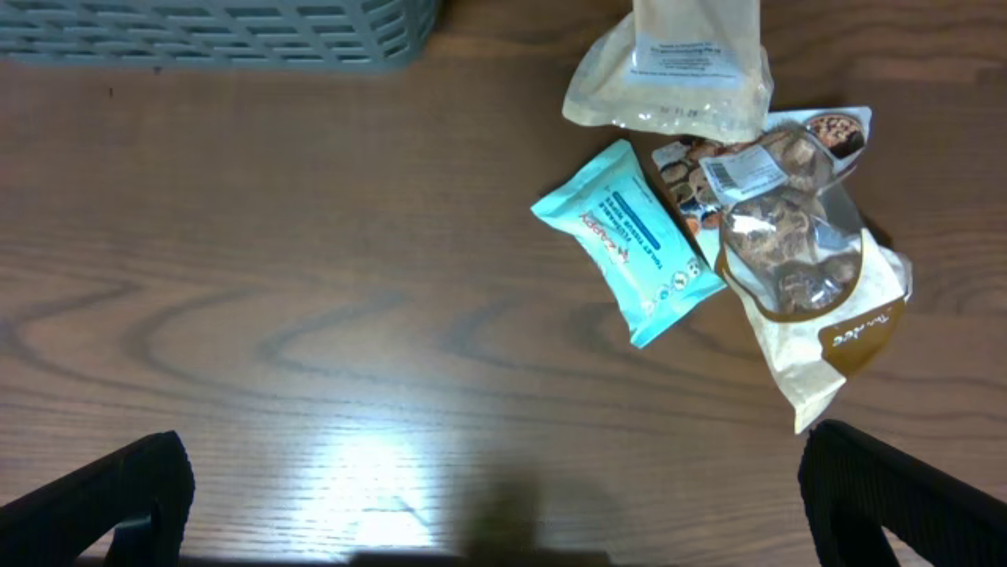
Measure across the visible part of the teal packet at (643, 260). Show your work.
Actual span ≈ 12.5 cm
Endpoints: (577, 172), (684, 315)
Apparent span = sqrt((684 - 577)^2 + (315 - 172)^2) = 179 px
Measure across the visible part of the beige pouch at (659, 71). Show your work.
Actual span ≈ 12.8 cm
Endpoints: (576, 71), (768, 71)
Apparent span = 768 - 576 = 192 px
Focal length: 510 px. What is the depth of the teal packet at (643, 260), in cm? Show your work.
Distance = focal length * actual span / apparent span = 510 * 12.5 / 179 = 35.6 cm
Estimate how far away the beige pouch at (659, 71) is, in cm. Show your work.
Distance = focal length * actual span / apparent span = 510 * 12.8 / 192 = 34.0 cm
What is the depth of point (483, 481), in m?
0.379
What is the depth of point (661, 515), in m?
0.381
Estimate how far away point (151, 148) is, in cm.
37.7
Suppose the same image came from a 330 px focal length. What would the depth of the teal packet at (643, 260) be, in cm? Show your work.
Distance = focal length * actual span / apparent span = 330 * 12.5 / 179 = 23.0 cm
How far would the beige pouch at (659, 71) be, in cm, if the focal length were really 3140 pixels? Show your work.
Distance = focal length * actual span / apparent span = 3140 * 12.8 / 192 = 209.3 cm
